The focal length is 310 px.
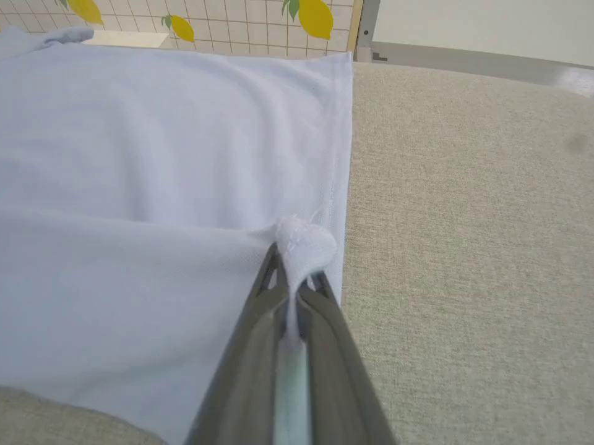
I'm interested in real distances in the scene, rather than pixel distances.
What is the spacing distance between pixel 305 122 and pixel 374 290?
138mm

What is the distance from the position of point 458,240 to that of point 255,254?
12.1 cm

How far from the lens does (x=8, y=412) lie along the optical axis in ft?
0.414

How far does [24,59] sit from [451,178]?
1.320 ft

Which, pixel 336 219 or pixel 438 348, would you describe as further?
pixel 336 219

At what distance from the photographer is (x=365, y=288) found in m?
0.165

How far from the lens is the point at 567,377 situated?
0.497 ft

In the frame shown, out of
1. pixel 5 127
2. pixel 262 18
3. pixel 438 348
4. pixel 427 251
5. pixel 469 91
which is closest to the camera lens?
pixel 438 348

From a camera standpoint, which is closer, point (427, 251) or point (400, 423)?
point (400, 423)

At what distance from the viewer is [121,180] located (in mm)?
195

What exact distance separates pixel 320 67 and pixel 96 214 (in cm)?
22.3

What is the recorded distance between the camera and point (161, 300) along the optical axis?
0.483ft

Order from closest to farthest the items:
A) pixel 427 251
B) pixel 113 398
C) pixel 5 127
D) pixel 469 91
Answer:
pixel 113 398
pixel 427 251
pixel 5 127
pixel 469 91

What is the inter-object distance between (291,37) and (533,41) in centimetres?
65.9

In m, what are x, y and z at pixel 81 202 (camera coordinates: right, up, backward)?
(-0.134, 0.013, -0.183)

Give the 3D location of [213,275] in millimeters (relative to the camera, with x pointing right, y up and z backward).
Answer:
(-42, -27, -153)

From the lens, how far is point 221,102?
24.7 centimetres

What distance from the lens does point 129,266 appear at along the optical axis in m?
0.154

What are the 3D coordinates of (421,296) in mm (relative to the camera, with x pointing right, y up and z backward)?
(66, -39, -166)

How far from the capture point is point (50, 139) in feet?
0.695

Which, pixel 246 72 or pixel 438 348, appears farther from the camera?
pixel 246 72

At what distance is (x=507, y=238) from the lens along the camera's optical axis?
0.626 ft

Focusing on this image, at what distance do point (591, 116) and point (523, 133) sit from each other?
95mm
